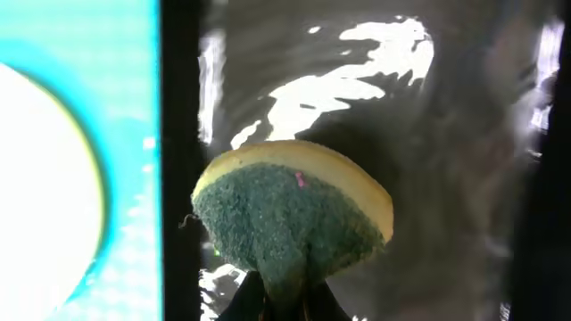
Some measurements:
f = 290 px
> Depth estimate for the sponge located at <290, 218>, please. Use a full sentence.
The distance from the camera to the sponge located at <290, 218> is 7.9 centimeters.
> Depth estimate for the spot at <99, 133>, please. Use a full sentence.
The distance from the camera to the spot at <99, 133> is 18.7 centimeters.
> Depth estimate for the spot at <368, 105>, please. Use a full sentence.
The distance from the camera to the spot at <368, 105> is 15.2 centimeters.
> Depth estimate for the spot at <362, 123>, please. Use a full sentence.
The distance from the camera to the spot at <362, 123> is 15.4 centimeters.
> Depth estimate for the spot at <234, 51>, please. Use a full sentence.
The distance from the camera to the spot at <234, 51> is 16.2 centimeters.
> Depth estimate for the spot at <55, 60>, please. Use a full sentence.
The distance from the camera to the spot at <55, 60> is 18.5 centimeters.
